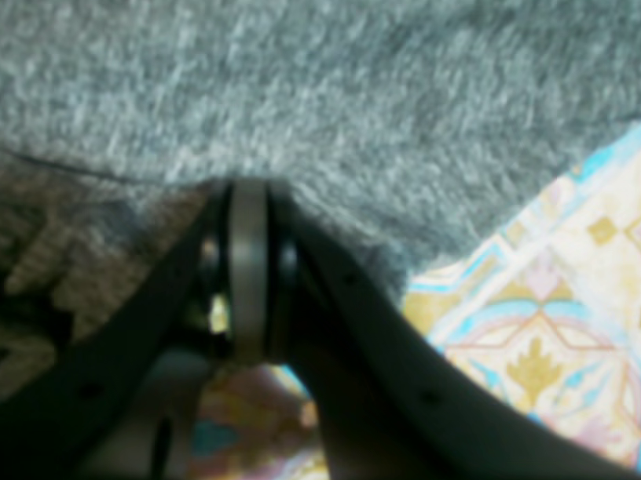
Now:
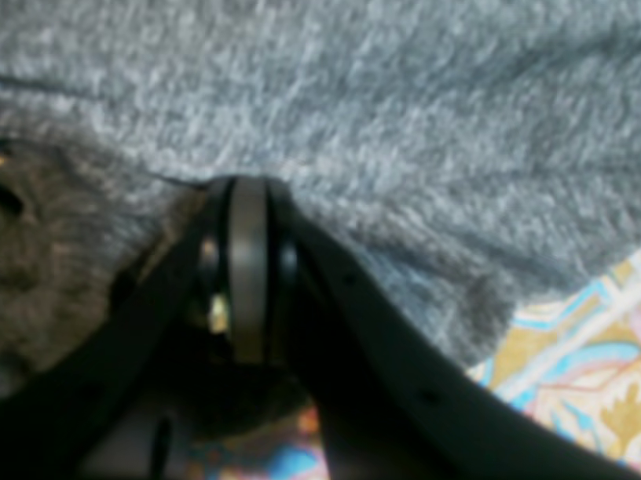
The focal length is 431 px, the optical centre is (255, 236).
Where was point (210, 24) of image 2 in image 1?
[86, 17]
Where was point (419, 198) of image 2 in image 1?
[312, 174]
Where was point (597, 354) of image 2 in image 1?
[498, 313]
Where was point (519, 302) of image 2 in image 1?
[410, 269]
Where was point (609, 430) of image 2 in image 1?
[517, 384]
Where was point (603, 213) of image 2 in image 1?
[487, 178]
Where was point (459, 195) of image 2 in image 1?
[350, 169]
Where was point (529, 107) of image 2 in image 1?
[411, 82]
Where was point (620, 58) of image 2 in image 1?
[490, 29]
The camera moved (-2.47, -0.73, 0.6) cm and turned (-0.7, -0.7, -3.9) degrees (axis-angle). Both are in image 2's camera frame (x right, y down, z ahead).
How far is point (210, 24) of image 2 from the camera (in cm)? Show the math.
Match in image 1: (86, 17)
Lens distortion: small
Without the rotation = (86, 17) rotated by (0.7, 0.7, 3.9) degrees = (106, 0)
Parallax in x = 106 - 210 = -104 px
Pixels from centre = 106 - 255 = -149 px
Depth = (focal length · move right - pixels from centre · move ahead) / parallax = (431 · (-2.47) - (-149) · 0.6) / (-104) = (-1064.57 - (-89.4)) / (-104) = -975.17 / (-104) = 9.4 cm
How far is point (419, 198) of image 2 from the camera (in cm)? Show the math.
Match in image 1: (312, 174)
Lens distortion: small
Without the rotation = (312, 174) rotated by (0.7, 0.7, 3.9) degrees = (322, 173)
Parallax in x = 322 - 419 = -97 px
Pixels from centre = 322 - 255 = 67 px
Depth = (focal length · move right - pixels from centre · move ahead) / parallax = (431 · (-2.47) - 67 · 0.6) / (-97) = (-1064.57 - 40.2) / (-97) = -1104.77 / (-97) = 11.4 cm
